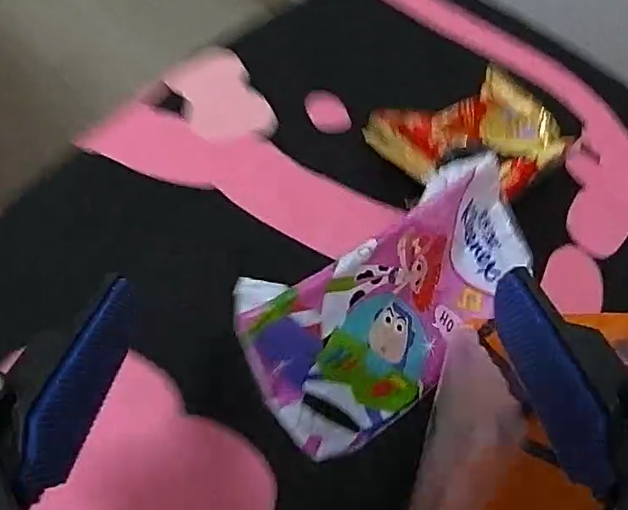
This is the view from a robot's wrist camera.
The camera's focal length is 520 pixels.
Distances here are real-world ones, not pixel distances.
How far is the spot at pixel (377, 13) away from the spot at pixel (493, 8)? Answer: About 3.6 in, straight-line.
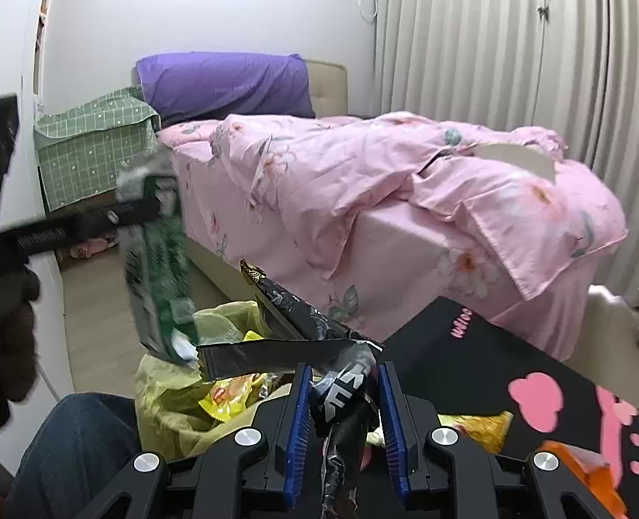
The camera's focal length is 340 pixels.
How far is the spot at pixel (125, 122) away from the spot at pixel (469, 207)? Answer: About 59.2 in, straight-line.
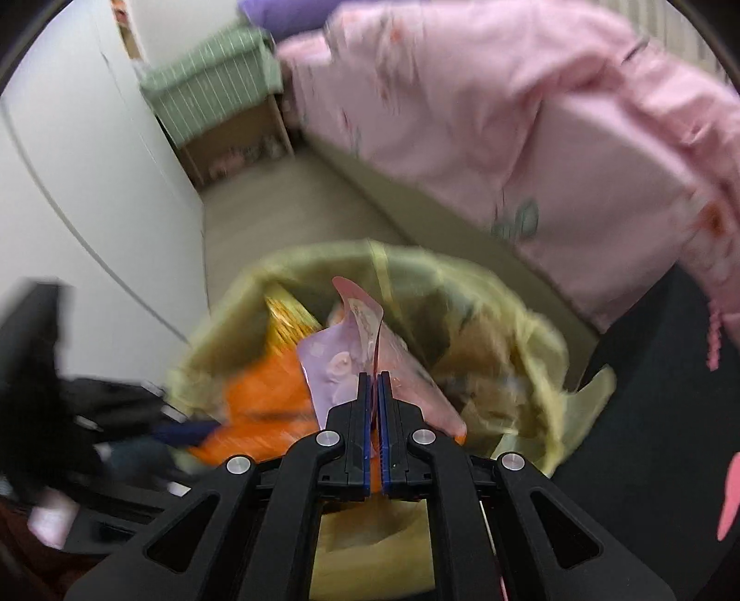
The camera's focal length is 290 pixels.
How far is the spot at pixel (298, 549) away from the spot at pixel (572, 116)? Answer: About 14.6 in, straight-line.
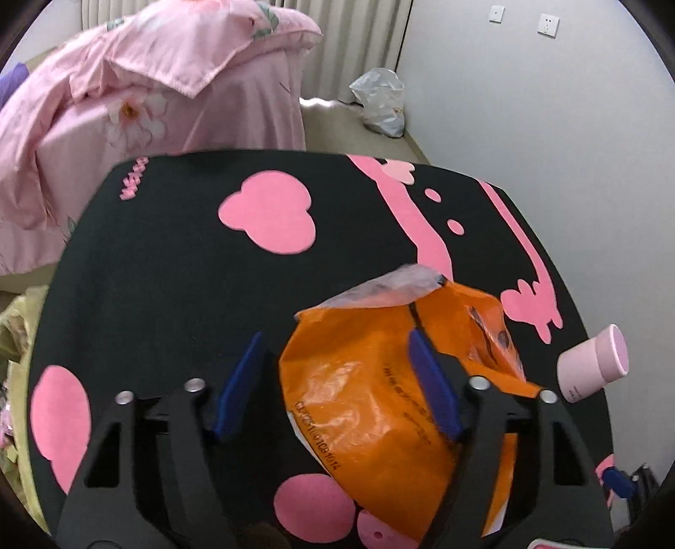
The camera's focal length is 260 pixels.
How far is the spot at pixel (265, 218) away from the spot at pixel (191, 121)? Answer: About 6.6 in, straight-line.
